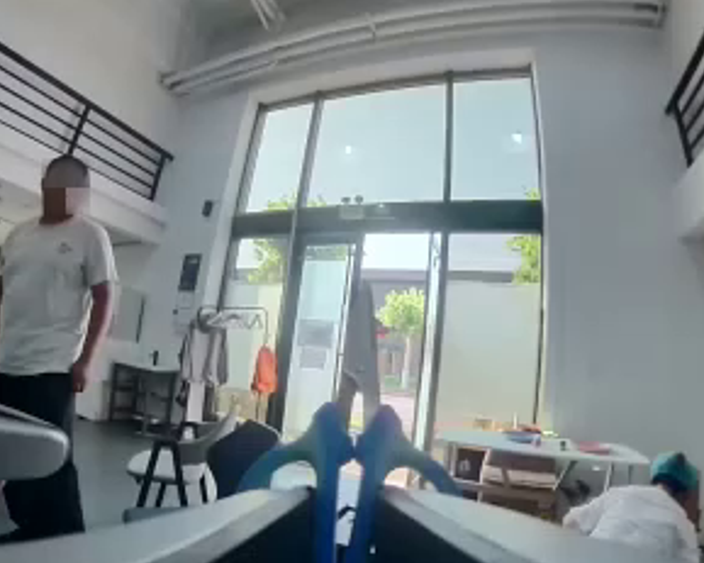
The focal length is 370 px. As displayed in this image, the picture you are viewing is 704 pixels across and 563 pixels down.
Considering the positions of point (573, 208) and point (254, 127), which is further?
point (254, 127)

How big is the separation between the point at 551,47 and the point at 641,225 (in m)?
2.241

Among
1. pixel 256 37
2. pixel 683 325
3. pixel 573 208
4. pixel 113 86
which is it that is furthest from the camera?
pixel 256 37

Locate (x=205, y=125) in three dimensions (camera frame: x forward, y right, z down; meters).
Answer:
(4.742, -2.013, -2.183)

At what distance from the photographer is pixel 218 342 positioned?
148.29 inches

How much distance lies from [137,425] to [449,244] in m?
4.080

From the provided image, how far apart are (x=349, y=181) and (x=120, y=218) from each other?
2738 mm

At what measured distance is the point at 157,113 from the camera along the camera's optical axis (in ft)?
15.032

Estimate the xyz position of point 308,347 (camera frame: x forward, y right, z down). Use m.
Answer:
(3.789, -0.460, 0.689)

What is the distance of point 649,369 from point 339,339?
110.65 inches

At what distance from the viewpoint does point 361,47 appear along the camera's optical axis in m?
4.148

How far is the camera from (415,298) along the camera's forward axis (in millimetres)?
3584

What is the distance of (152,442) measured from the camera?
3357 mm

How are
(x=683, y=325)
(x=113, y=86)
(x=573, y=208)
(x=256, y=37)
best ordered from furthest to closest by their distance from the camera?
1. (x=256, y=37)
2. (x=113, y=86)
3. (x=573, y=208)
4. (x=683, y=325)

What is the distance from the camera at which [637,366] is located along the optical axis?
2.479m

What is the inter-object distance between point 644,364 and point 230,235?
4.471 meters

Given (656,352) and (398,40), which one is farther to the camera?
(398,40)

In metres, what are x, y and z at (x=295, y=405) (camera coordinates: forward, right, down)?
(3.682, -0.587, 1.297)

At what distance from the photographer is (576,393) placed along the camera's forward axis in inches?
103.06

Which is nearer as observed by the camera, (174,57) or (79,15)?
(79,15)

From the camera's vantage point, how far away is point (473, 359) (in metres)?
3.226

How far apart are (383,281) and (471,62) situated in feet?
9.194

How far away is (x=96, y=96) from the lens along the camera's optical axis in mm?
3745
